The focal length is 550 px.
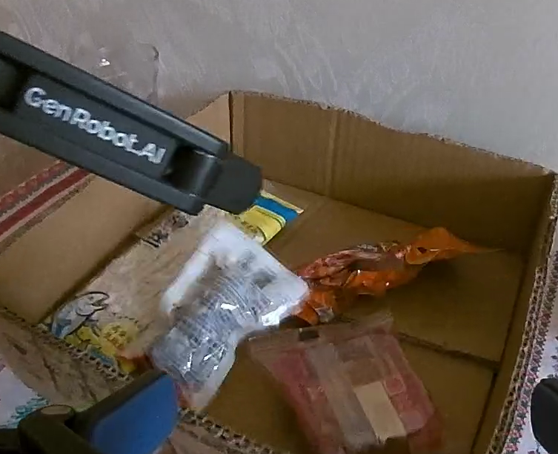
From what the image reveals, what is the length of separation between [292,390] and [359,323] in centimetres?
5.4

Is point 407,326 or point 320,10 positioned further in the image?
point 320,10

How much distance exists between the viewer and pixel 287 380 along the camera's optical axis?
0.827 ft

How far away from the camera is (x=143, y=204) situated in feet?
1.19

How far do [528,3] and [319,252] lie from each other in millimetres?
213

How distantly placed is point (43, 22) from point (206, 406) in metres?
0.47

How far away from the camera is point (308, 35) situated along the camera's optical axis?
0.40 meters

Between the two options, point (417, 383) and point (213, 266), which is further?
point (213, 266)

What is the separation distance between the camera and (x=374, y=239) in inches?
14.86

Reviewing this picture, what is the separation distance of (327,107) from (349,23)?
0.06 m

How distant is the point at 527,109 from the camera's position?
0.34 meters

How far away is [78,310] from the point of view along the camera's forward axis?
300 millimetres

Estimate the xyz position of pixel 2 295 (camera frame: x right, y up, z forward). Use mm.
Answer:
(-149, -35, 269)

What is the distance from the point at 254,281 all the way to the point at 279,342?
0.04 meters

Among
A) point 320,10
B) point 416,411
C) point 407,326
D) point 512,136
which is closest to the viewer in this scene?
point 416,411

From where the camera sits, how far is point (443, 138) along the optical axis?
353 millimetres

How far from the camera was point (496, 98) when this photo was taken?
1.133 ft

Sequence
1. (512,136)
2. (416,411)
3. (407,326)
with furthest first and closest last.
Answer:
(512,136), (407,326), (416,411)

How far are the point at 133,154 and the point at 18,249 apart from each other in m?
0.17

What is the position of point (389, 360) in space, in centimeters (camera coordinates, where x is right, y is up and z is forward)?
(5.2, -6.4, 25.4)

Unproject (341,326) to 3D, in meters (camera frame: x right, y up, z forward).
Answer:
(0.031, -0.050, 0.278)

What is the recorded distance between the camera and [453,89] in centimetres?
35.8
